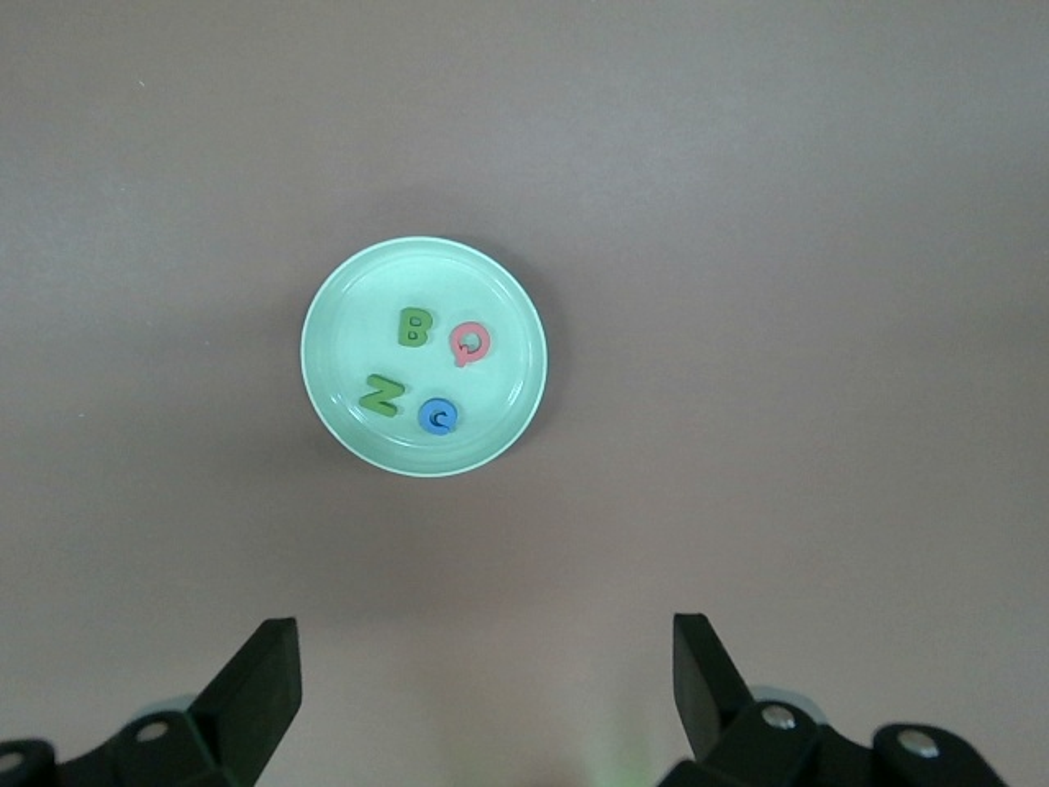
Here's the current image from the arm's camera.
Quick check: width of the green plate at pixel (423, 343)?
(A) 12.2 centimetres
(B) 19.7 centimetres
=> B
